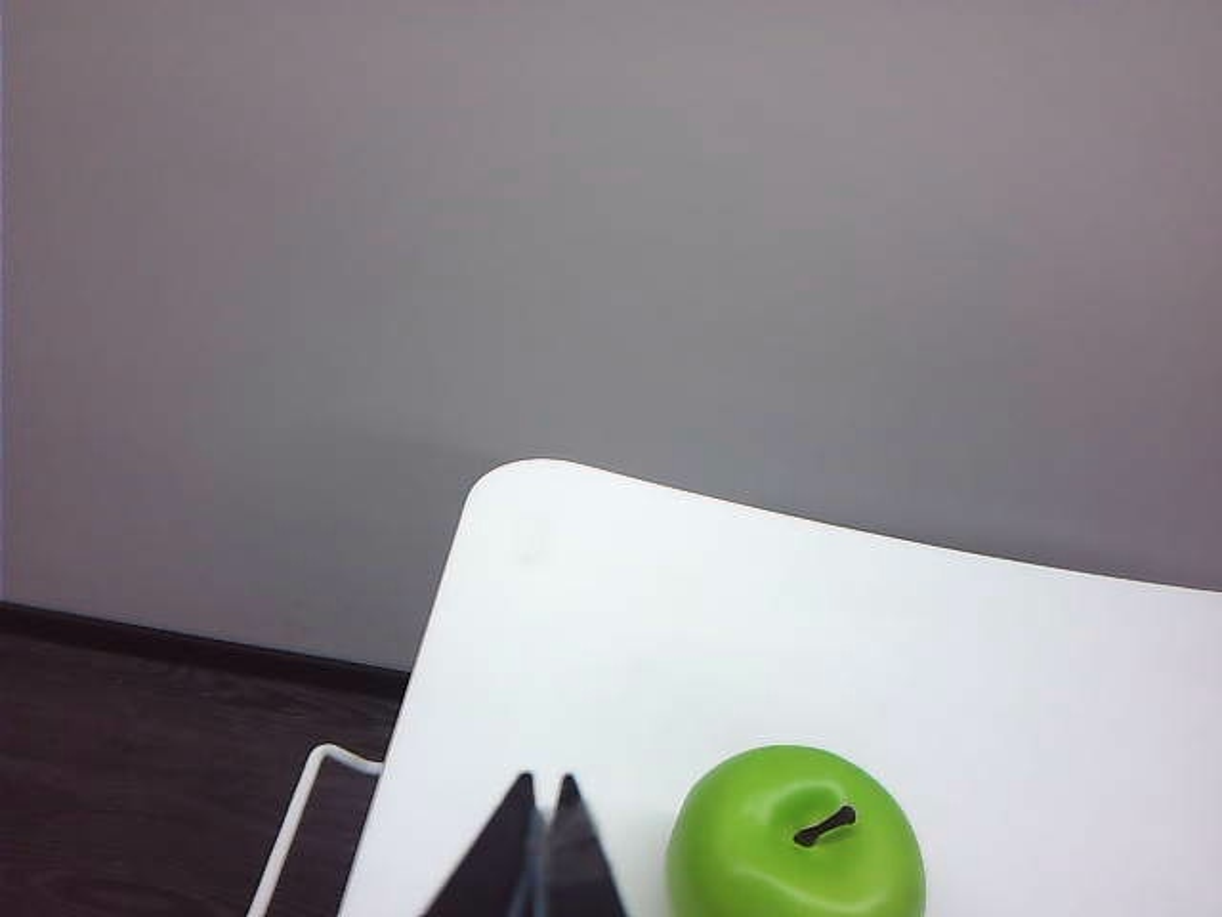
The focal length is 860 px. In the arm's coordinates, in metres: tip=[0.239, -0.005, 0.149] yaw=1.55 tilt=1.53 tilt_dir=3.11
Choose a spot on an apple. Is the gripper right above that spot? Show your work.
Apple: pixel (797, 841)
Going straight down, the gripper lands: below the picture
Offset right in the picture: about 0.082 m
Offset up in the picture: about 0.106 m
Picture right, in the arm's axes = (cos(yaw), sin(yaw)) = (cos(1.55), sin(1.55)) = (0.021, 1.000)
Picture up, in the arm's axes = (-sin(yaw), cos(yaw)) = (-1.000, 0.021)
Move = offset right * picture right + offset up * picture up = 0.082 * (0.021, 1.000) + 0.106 * (-1.000, 0.021) = (-0.104, 0.084) m
New position = tip + move = (0.239, -0.005) + (-0.104, 0.084) = (0.135, 0.079) m
Distance to move = sqrt((-0.104)^2 + 0.084^2) = 0.134 m
Lined up (within 0.02 m)? 0.134 >= 0.02, so no
